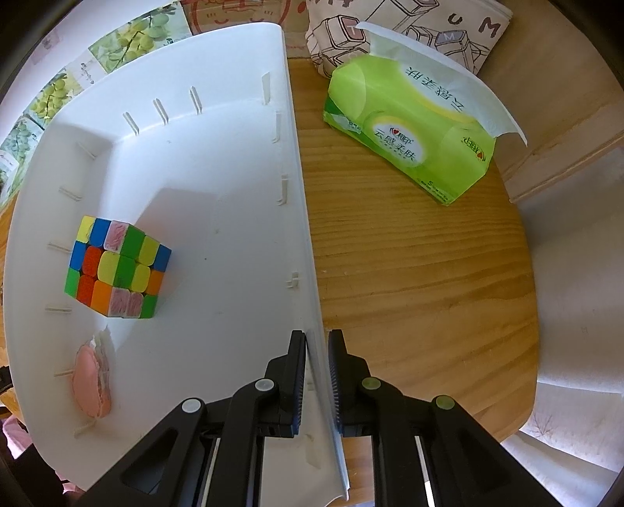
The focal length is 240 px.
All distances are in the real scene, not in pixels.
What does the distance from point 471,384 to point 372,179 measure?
0.634 feet

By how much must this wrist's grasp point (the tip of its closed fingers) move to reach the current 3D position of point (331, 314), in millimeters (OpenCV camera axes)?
(9, -10, 32)

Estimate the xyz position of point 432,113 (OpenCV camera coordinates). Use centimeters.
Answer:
(7.8, -10.8, 12.1)

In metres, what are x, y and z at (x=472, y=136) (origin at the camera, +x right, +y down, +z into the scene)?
(0.109, -0.097, 0.121)

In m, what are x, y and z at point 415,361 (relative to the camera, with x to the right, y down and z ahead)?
(0.074, 0.064, 0.161)

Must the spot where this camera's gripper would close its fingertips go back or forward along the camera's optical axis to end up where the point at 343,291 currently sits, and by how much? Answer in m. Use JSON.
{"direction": "forward", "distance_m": 0.035}

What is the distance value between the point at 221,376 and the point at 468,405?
0.205m

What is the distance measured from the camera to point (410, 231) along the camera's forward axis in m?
0.175

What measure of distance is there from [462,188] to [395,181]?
56 mm

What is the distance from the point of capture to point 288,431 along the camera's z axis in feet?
0.209

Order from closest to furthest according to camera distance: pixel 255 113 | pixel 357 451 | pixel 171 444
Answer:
1. pixel 171 444
2. pixel 357 451
3. pixel 255 113

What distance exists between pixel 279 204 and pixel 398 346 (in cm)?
13.4

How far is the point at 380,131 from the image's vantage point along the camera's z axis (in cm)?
15.4

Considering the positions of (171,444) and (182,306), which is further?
(182,306)

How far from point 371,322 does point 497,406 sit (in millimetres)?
170

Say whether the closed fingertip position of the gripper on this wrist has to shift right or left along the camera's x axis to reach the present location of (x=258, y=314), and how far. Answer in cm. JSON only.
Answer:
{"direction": "left", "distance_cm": 4.0}

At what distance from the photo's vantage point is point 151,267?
134mm

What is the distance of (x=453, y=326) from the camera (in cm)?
16.7

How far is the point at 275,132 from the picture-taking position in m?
0.176

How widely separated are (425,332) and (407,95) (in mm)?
171

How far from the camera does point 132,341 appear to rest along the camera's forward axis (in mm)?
143

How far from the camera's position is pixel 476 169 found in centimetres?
12.7

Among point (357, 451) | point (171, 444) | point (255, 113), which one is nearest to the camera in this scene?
point (171, 444)

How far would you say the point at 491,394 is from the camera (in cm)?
16.1

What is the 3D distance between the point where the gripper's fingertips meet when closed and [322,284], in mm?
46

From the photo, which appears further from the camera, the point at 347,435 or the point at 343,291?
the point at 343,291

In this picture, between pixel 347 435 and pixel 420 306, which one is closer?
pixel 347 435
